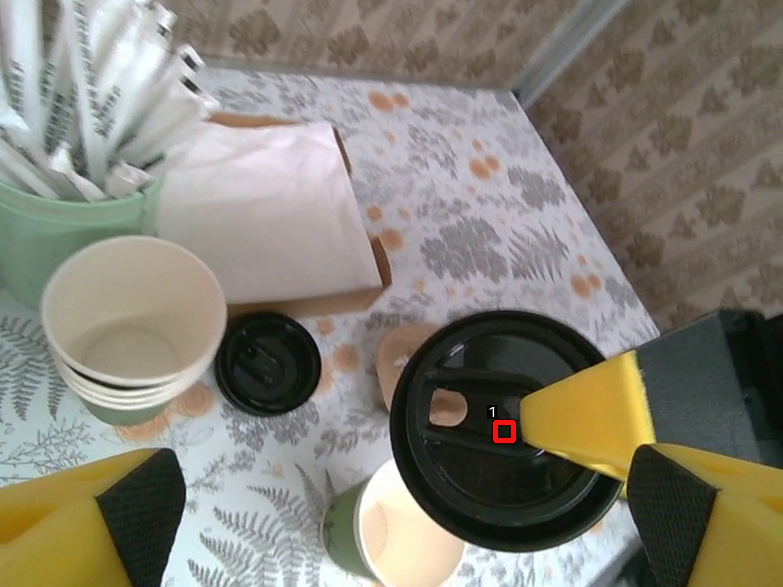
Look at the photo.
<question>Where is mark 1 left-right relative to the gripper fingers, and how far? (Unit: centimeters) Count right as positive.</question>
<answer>3.7</answer>
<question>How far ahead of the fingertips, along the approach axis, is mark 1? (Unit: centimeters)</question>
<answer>6.3</answer>
